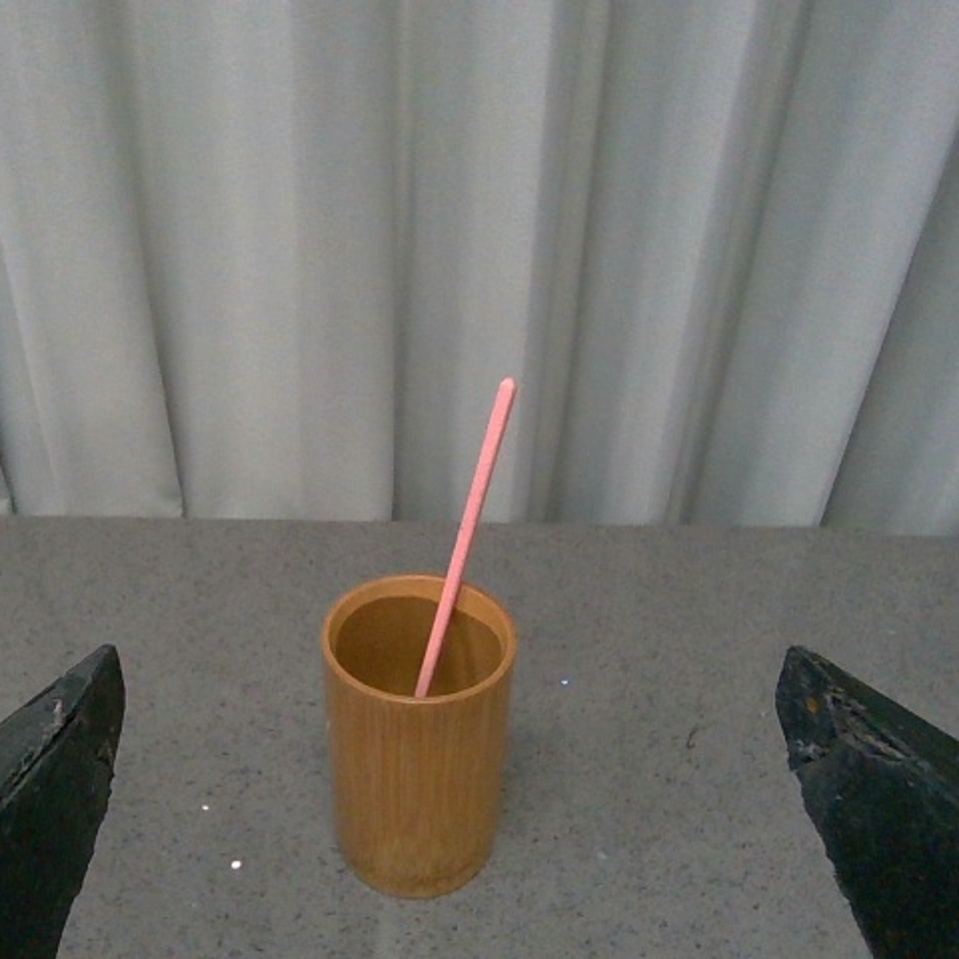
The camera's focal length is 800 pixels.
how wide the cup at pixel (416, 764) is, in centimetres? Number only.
7.4
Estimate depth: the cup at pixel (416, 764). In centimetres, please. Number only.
32.2
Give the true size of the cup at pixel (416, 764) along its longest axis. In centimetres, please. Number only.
14.7
